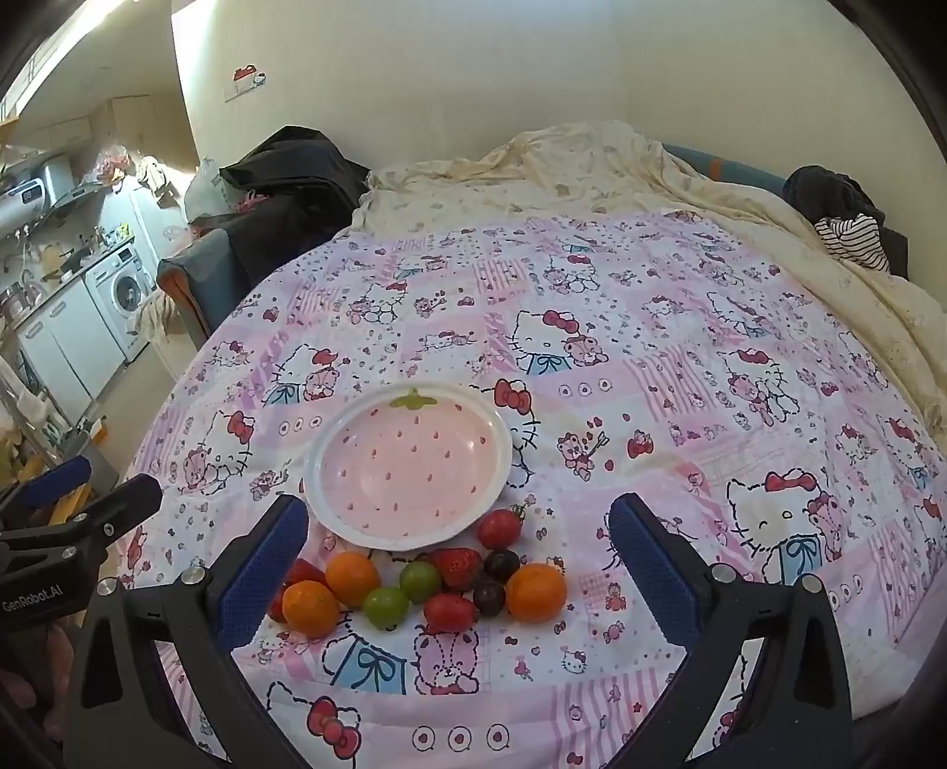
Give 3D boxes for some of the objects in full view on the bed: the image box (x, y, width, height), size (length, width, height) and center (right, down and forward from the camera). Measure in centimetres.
orange fruit: [282, 581, 58, 57], [4.2, 3.9, 3.0], [-11.6, 16.6, 21.0] cm
orange fruit: [505, 563, 62, 60], [4.0, 3.8, 1.7], [4.4, 14.0, 21.7] cm
red tomato: [423, 593, 53, 41], [3.5, 2.5, 1.7], [-1.4, 15.6, 21.2] cm
green round fruit: [362, 587, 47, 44], [3.0, 2.5, 1.8], [-5.9, 15.7, 21.7] cm
orange fruit: [324, 551, 57, 57], [3.8, 3.7, 2.0], [-9.0, 14.6, 23.6] cm

